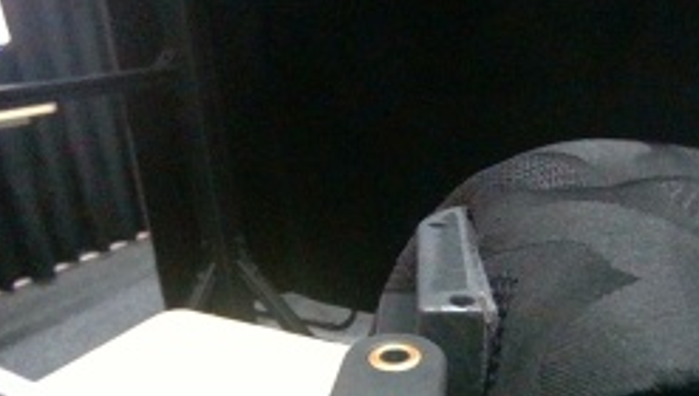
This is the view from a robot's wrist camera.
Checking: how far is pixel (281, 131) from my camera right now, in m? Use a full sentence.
Along the camera's viewing axis, pixel (281, 131) is 1.641 meters out.

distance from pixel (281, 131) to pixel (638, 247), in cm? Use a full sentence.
The Euclidean distance from pixel (281, 131) to pixel (638, 247) measures 158.7 centimeters.

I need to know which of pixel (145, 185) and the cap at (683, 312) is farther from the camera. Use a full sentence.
Of pixel (145, 185) and the cap at (683, 312), the more remote from the camera is pixel (145, 185).

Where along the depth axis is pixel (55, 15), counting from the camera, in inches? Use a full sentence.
Pixel (55, 15) has a depth from the camera of 93.0 inches.

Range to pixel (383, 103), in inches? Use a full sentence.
In camera coordinates, pixel (383, 103) has a depth of 56.8 inches.

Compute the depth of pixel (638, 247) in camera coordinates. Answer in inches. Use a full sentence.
Pixel (638, 247) is at a depth of 3.1 inches.

